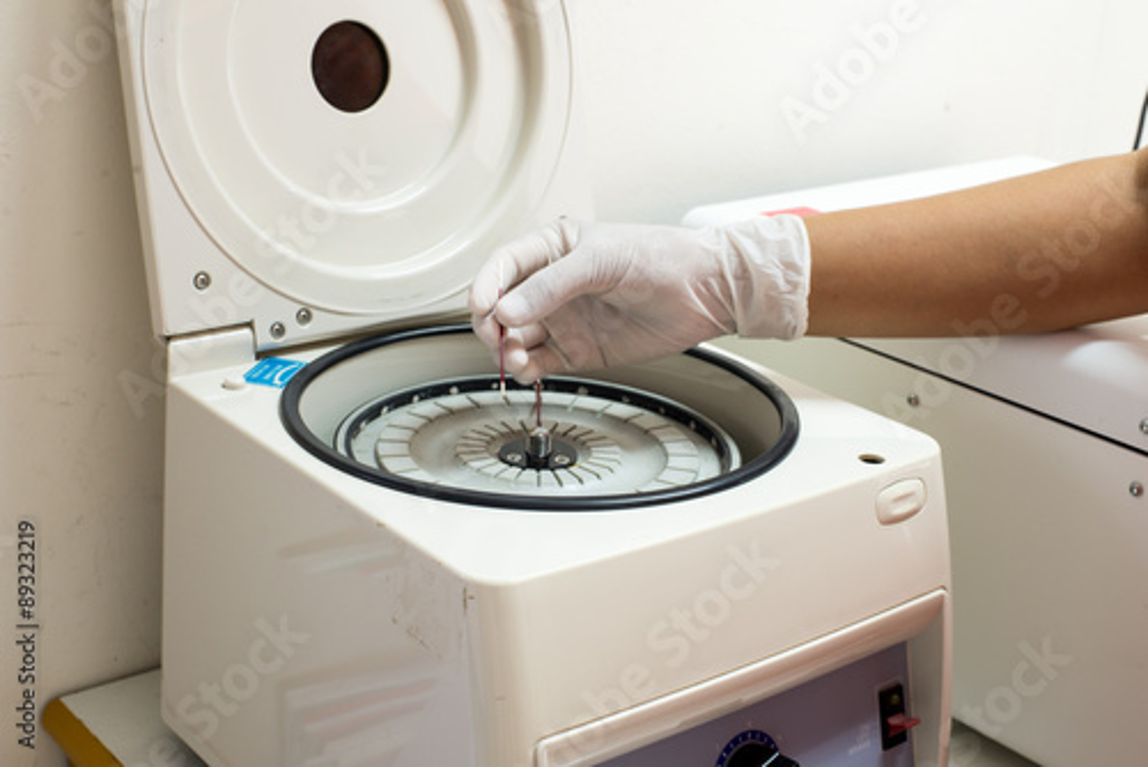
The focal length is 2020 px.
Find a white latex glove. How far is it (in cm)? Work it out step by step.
Position in the image: (639, 290)
Edge pixels: (471, 311), (807, 272)
Size in pixels = √((807 − 471)² + (311 − 272)²) = 338 px
Real size ≈ 17.5 cm
Distance = focal length × real size / size in pixels = 2020 × 17.5 / 338 = 104.6 cm
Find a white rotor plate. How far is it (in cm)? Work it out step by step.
Position in the image: (570, 423)
Edge pixels: (340, 432), (735, 451)
Size in pixels = √((735 − 340)² + (451 − 432)²) = 395 px
Real size ≈ 20.4 cm
Distance = focal length × real size / size in pixels = 2020 × 20.4 / 395 = 104.3 cm
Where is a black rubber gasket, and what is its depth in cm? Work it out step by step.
Position in the image: (515, 499)
Edge pixels: (281, 416), (786, 453)
Size in pixels = √((786 − 281)² + (453 − 416)²) = 506 px
Real size ≈ 24.2 cm
Distance = focal length × real size / size in pixels = 2020 × 24.2 / 506 = 96.6 cm
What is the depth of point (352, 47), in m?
1.06
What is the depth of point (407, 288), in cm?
108.3
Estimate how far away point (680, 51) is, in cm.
127.1
